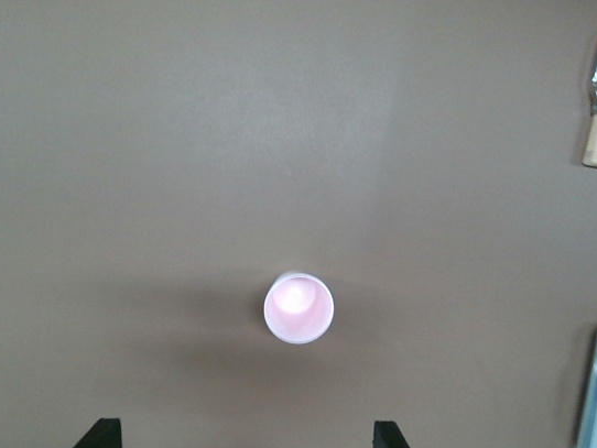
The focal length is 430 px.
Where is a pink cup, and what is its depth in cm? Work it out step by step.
Position in the image: (299, 305)
Opposite edges: (283, 340), (314, 277)
Size in pixels = sqrt((314 - 283)^2 + (340 - 277)^2) = 70 px
True size ≈ 8.7 cm
Depth = focal length * true size / size in pixels = 430 * 8.7 / 70 = 53.4 cm
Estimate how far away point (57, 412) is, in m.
0.560
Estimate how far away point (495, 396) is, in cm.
58.1
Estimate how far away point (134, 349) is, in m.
0.550
